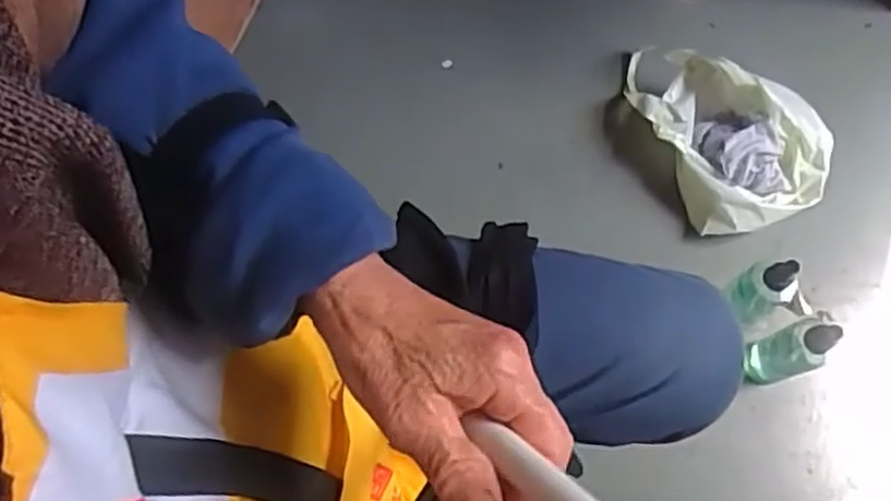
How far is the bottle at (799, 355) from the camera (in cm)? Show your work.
Edge pixels: (743, 374), (842, 328)
Physical size ~ 11.8 cm
Size in pixels = sqrt((842 - 743)**2 + (374 - 328)**2) = 109 px
Focal length ~ 790 px
Distance from the camera = focal length * physical size / size in pixels = 790 * 11.8 / 109 = 85.5 cm
